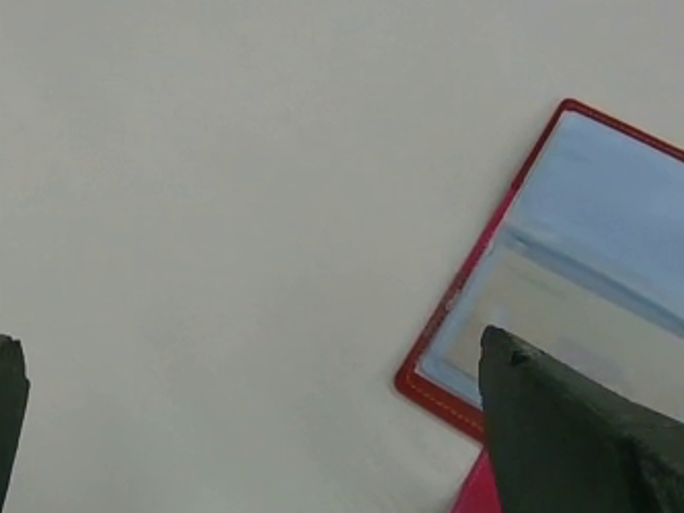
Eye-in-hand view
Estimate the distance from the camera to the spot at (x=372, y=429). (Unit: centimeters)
31.0 centimetres

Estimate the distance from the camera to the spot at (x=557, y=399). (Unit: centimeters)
11.3 centimetres

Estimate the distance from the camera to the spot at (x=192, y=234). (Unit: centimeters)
33.8 centimetres

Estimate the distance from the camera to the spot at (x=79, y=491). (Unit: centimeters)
29.4 centimetres

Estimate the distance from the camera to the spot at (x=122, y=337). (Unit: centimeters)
31.8 centimetres

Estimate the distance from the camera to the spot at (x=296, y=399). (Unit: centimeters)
31.3 centimetres

